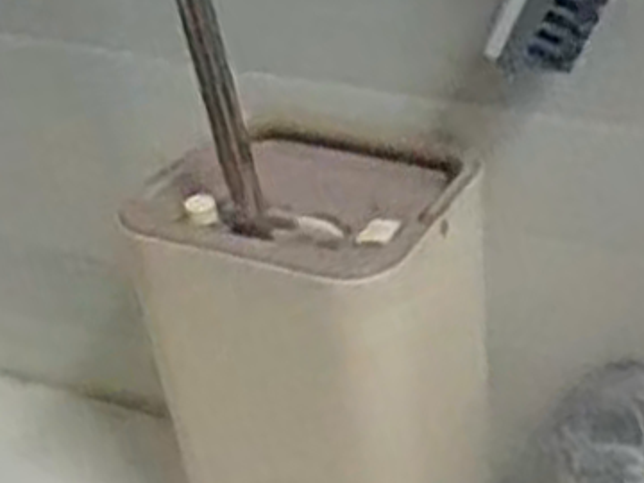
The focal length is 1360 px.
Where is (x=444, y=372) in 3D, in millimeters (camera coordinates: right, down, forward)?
(82, 88, 902)

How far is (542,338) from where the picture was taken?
101.6cm

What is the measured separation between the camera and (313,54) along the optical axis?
98.2cm

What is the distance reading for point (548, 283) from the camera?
99.2 centimetres

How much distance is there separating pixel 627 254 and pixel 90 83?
0.47m

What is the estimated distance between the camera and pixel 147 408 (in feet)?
4.17

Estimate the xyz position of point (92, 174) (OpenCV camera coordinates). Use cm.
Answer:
(-20.1, -5.8, 123.3)

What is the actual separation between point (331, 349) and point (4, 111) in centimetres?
46.9

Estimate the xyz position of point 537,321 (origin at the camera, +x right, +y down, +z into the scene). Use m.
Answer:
(0.162, 0.060, 1.012)

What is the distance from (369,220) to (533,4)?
0.572 ft

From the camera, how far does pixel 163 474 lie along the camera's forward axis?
1.23 meters

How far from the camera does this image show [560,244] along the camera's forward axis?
0.97m

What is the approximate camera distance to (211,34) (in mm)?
1021

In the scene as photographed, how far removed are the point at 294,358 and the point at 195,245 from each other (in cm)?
10.3

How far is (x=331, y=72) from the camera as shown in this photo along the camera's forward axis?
0.98m

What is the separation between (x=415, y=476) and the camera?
972 mm
